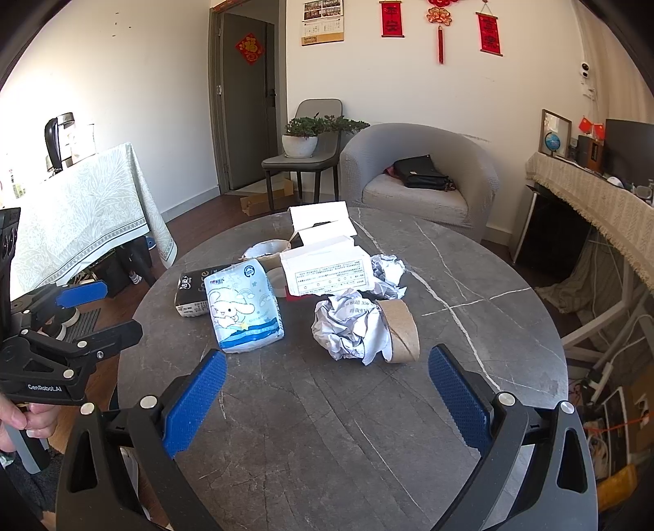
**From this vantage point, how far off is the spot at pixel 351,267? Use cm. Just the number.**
21.3

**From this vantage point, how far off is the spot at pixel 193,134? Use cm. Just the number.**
177.2

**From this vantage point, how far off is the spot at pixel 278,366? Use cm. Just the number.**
18.3

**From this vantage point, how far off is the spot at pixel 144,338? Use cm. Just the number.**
19.6

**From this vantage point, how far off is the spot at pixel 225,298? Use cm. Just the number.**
20.5

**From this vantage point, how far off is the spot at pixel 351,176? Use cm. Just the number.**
102.9

